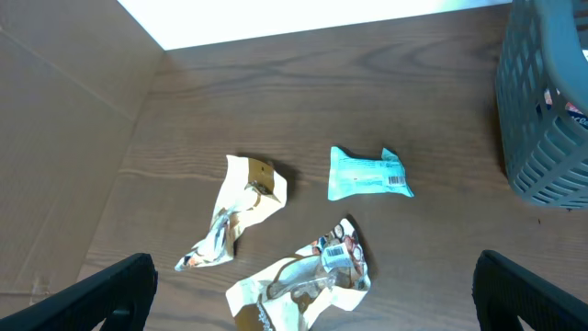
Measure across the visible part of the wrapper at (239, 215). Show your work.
Real span ≈ 17.9 cm
Edge pixels: (216, 264), (264, 162)
Span in pixels = √((264 - 216)² + (264 - 162)²) = 113 px
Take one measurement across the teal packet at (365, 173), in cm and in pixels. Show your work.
Real span ≈ 11.0 cm
Edge pixels: (330, 173), (404, 173)
Span in pixels = 404 - 330 = 74 px
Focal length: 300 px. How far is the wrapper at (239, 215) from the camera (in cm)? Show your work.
Distance from the camera = focal length · real span / span in pixels = 300 · 17.9 / 113 = 47.5 cm
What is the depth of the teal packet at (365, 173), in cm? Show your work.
Distance from the camera = focal length · real span / span in pixels = 300 · 11.0 / 74 = 44.6 cm
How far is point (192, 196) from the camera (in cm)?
57.4
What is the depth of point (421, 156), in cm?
46.4
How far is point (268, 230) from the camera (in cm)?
49.7
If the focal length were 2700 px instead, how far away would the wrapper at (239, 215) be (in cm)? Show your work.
Distance from the camera = focal length · real span / span in pixels = 2700 · 17.9 / 113 = 427.7 cm
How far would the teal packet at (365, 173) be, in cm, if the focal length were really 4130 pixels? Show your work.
Distance from the camera = focal length · real span / span in pixels = 4130 · 11.0 / 74 = 613.9 cm
